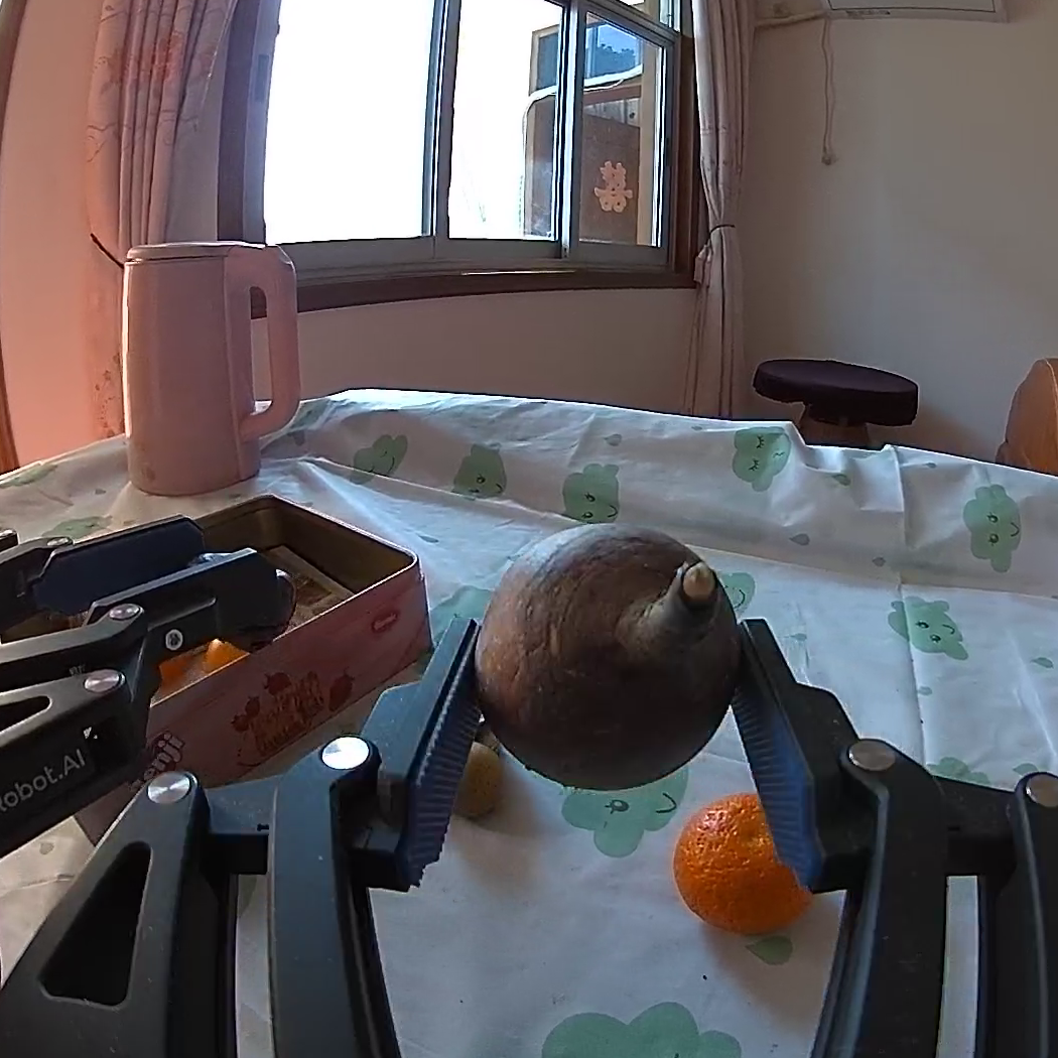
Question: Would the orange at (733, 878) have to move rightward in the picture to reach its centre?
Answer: no

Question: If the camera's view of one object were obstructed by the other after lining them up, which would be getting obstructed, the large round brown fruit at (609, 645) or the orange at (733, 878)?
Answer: the orange

